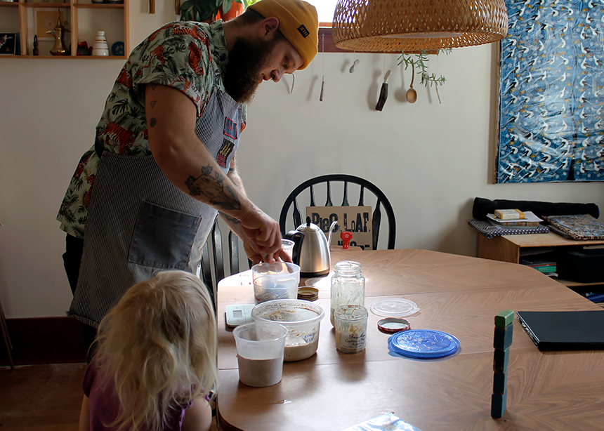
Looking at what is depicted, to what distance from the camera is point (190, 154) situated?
1146mm

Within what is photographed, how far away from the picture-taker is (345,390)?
937 millimetres

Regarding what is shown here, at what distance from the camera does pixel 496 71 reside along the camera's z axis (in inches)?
114

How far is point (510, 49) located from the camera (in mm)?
2848

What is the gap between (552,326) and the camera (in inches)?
46.3

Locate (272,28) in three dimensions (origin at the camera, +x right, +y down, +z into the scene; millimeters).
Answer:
(-81, -508, 1340)

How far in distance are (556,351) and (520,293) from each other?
1.37 feet

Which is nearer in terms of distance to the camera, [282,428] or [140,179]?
[282,428]

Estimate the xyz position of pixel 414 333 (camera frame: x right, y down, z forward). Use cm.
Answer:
(27, 29, 120)

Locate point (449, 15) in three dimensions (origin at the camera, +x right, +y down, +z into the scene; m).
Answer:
(0.37, -0.50, 1.23)

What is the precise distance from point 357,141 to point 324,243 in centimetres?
132

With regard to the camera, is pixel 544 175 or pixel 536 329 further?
pixel 544 175

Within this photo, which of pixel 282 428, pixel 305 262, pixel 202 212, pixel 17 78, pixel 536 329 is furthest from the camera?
pixel 17 78

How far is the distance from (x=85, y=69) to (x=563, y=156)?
2808mm

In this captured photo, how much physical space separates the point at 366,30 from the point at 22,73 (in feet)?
6.99

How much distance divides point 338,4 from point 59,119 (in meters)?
1.91

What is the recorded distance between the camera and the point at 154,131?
1.14 metres

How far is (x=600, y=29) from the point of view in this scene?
9.44 ft

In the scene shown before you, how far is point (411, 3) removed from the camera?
1.25 m

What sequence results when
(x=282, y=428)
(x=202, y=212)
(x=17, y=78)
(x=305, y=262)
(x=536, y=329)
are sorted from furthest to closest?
(x=17, y=78), (x=305, y=262), (x=202, y=212), (x=536, y=329), (x=282, y=428)

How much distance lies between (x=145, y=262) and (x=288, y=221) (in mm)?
1639

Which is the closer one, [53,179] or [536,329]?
[536,329]

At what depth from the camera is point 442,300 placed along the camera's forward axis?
1.45m
